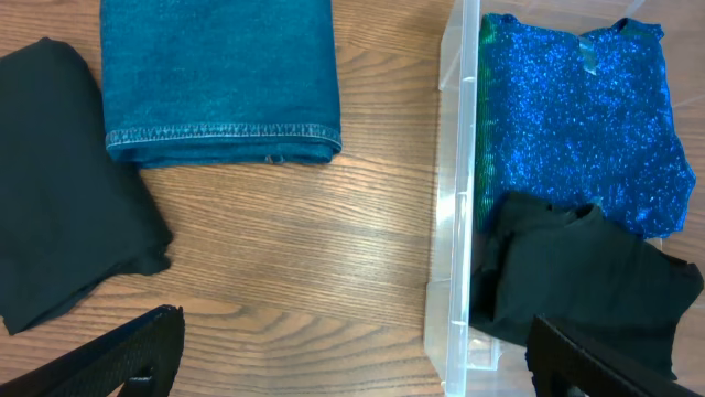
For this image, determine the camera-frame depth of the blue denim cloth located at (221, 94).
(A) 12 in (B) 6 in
A
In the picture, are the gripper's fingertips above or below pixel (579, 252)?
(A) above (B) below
B
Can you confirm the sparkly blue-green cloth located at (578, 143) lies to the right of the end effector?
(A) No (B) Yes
B
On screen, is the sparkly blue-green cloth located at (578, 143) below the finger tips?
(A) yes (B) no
B
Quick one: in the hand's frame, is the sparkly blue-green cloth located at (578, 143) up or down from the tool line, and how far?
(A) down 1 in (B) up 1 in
A
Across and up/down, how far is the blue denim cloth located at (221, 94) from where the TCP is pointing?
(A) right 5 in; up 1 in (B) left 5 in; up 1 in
B
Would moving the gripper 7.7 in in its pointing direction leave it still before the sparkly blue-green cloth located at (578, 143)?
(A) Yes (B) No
A
